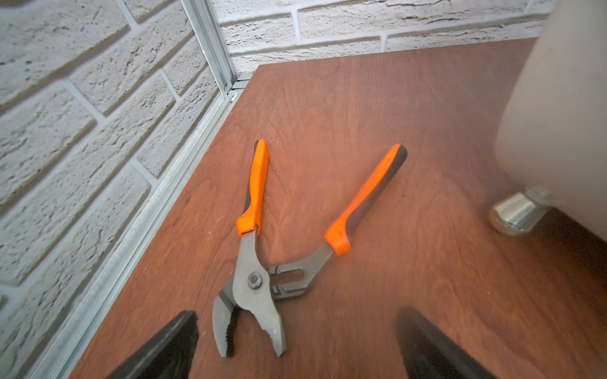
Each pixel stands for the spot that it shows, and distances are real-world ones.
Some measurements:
Please compute the straight-line distance between the spot at (299, 118) and the spot at (113, 67). Round it. Say it as you would aloud.
Answer:
twenty-two centimetres
Looking at this photo, is the spot at (534, 330) or the spot at (299, 118) farther from where the picture was taken?
Answer:
the spot at (299, 118)
which one closer to camera, the spot at (162, 129) or the spot at (113, 67)?
Answer:
the spot at (113, 67)
whether the spot at (60, 12) is farther from the viewer than the spot at (187, 121)
Answer:
nope
distance from camera to the spot at (363, 125)? Round it. Say it as you would aloud.
Answer:
twenty-five centimetres
